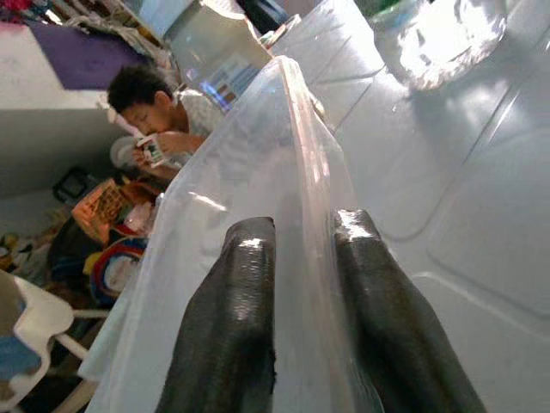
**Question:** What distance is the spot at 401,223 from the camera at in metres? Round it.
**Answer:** 0.14 meters.

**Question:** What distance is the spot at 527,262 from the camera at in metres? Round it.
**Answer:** 0.10 meters.

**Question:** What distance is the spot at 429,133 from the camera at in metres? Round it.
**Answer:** 0.17 meters.

